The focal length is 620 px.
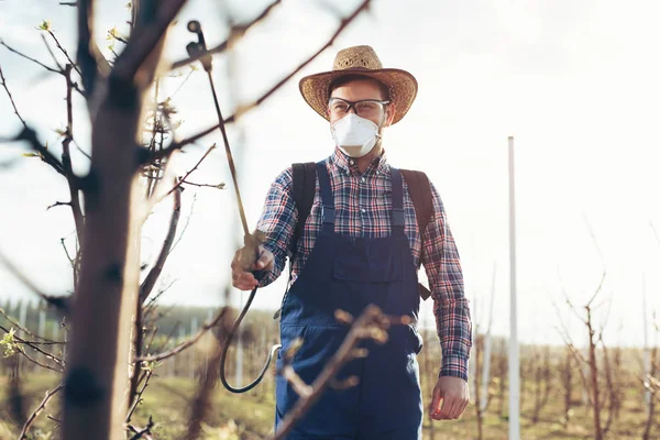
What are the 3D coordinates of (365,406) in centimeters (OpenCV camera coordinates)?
(12, 63, 208)

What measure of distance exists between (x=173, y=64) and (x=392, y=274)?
1.57 meters

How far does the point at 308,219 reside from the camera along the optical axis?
7.62 ft

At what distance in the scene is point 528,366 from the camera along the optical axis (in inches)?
693

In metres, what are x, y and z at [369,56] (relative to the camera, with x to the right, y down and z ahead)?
(0.17, -0.71, 2.69)

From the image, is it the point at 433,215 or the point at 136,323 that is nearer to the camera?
the point at 136,323

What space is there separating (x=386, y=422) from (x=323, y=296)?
0.48 meters

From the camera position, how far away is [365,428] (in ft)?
6.82

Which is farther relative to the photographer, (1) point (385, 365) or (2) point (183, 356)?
(2) point (183, 356)

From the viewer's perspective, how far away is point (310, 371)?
2.07 m

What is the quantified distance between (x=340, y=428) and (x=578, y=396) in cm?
1560

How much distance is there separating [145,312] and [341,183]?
1208mm

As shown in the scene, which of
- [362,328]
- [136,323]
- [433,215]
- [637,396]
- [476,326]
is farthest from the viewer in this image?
[637,396]

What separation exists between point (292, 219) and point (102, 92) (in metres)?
1.65

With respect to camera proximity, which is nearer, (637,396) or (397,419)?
(397,419)

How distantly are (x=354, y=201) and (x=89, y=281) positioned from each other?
1807 millimetres

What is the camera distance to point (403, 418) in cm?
213

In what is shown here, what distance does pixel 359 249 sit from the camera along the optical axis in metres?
2.24

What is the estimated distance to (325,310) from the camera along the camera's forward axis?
83.7 inches

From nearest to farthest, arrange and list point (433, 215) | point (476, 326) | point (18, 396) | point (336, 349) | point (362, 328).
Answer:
point (362, 328) < point (18, 396) < point (336, 349) < point (433, 215) < point (476, 326)

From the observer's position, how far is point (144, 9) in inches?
26.2

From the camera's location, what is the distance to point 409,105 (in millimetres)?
2969

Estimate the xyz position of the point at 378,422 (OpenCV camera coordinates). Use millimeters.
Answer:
(165, 684, 2086)
